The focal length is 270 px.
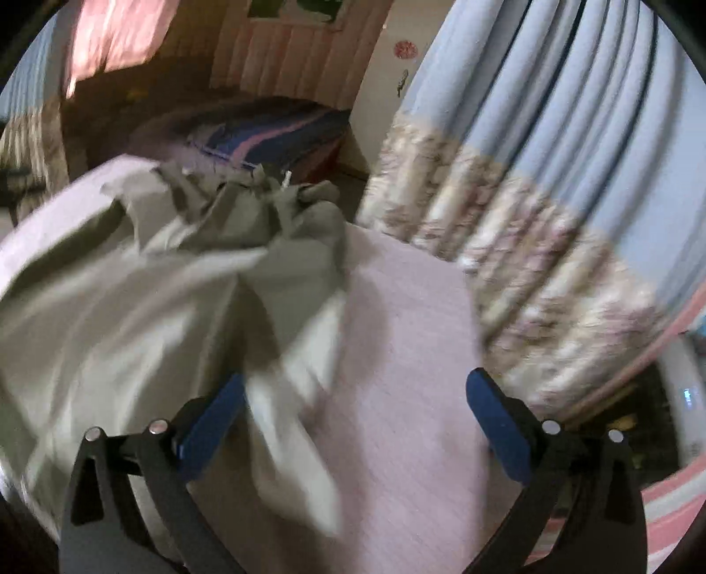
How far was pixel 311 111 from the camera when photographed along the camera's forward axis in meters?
2.10

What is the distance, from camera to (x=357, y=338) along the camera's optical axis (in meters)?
0.36

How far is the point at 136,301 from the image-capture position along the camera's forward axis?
0.878ft

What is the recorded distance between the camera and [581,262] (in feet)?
1.31

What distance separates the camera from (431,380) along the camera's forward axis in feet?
1.14

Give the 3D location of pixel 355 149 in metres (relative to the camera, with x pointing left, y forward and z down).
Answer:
(-0.017, 2.383, -1.367)

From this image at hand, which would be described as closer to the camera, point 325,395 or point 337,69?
point 325,395

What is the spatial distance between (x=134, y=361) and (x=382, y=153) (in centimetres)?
56.9

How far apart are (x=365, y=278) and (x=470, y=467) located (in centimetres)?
33.2

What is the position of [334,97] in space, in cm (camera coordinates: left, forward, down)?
(22.0, 250.4, -219.3)

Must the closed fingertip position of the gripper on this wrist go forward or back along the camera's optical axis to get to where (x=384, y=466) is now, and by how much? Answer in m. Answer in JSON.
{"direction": "forward", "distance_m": 0.121}

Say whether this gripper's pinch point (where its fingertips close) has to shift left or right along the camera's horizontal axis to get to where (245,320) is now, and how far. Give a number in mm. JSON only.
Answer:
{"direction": "left", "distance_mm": 125}

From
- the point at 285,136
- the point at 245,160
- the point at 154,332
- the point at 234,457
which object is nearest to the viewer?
the point at 234,457

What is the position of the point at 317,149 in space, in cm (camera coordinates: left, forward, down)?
(23.5, 158.9, -91.8)

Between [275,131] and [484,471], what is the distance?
6.083 feet

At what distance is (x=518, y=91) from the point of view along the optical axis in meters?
0.30

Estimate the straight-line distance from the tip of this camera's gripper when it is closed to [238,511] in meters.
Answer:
0.20

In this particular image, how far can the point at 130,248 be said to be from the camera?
12.66 inches

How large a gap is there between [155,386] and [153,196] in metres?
0.35

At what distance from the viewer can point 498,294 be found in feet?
1.86

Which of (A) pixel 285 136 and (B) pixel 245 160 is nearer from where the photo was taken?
(B) pixel 245 160

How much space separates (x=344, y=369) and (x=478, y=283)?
15.79 inches

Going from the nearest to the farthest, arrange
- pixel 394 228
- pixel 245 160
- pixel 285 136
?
1. pixel 394 228
2. pixel 245 160
3. pixel 285 136

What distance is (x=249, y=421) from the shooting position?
9.26 inches

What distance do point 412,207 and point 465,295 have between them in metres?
0.20

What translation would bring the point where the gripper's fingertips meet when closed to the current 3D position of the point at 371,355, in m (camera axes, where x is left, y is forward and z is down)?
(-0.023, 0.222, 0.048)

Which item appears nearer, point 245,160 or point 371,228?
point 371,228
